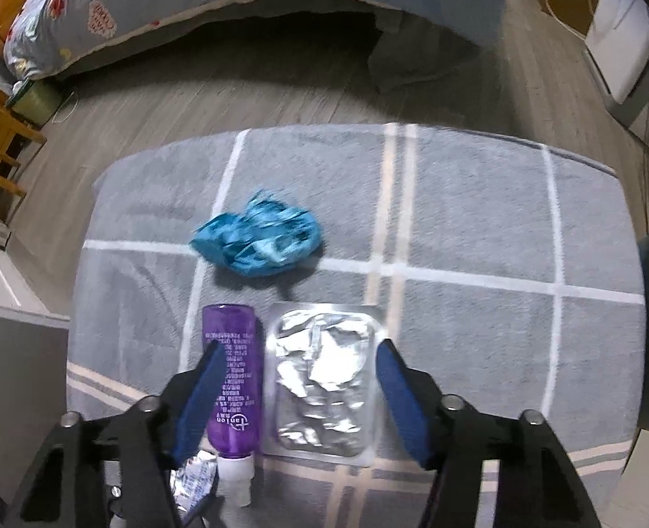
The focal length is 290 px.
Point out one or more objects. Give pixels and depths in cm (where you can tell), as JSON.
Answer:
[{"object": "crumpled bright blue wrapper", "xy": [257, 242], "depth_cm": 15.3}, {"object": "bedding", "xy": [210, 5]}, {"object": "see-through purple bottle", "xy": [231, 378]}, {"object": "shiny silver foil tray", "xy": [322, 382], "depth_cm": 15.1}, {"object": "rug", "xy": [471, 229], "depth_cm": 17.2}]

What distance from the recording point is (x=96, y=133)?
63.0 centimetres

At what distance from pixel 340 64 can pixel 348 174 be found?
1.664 feet

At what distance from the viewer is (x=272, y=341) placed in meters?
0.167

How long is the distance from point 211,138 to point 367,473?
0.900 feet

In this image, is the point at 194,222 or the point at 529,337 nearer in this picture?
the point at 529,337

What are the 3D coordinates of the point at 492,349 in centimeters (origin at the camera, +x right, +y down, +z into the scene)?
(10.3, 5.0, 15.1)

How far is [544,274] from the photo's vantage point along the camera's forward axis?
155mm

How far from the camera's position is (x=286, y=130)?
20.8cm

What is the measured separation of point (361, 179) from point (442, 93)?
1.505 ft

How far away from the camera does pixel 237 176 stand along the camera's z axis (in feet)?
0.675

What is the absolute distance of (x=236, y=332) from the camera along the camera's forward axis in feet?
0.488

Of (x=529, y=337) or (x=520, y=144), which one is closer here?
(x=529, y=337)

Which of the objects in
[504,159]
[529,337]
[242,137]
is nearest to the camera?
[529,337]

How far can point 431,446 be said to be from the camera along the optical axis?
6.2 cm

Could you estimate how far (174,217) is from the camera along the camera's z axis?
206 mm

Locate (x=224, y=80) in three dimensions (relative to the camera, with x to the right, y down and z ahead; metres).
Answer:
(-0.228, -0.442, 0.572)

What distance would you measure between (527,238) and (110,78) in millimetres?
1296
